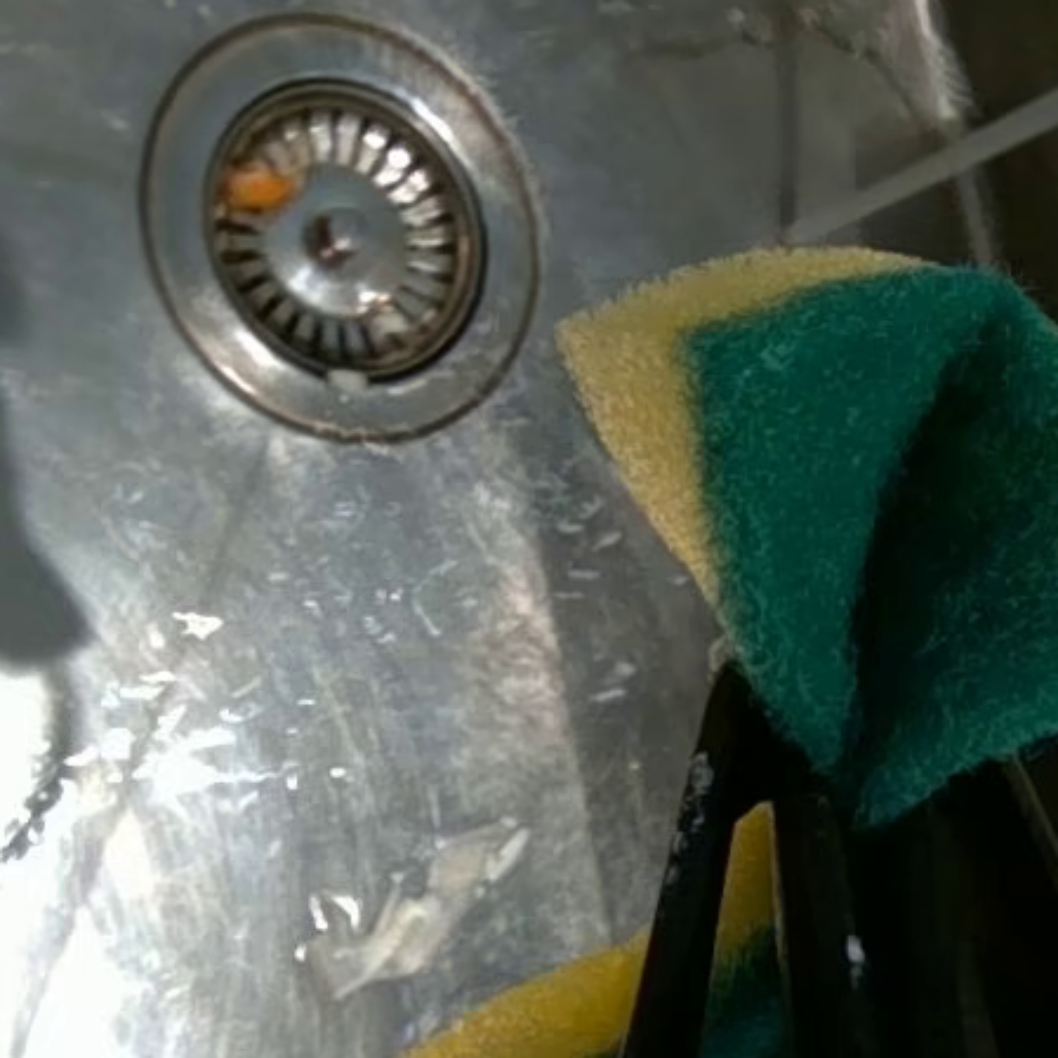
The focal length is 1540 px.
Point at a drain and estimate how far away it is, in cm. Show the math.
Location: (333, 189)
Edges: (338, 20), (338, 434)
Size in pixels = 434 − 20 = 414 px
Real size ≈ 11.8 cm
Depth = focal length × real size / size in pixels = 1540 × 11.8 / 414 = 43.9 cm
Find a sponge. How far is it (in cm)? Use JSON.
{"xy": [877, 448], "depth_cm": 11.2}
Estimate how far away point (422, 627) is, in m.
0.457
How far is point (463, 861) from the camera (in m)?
0.464
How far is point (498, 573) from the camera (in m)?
0.471
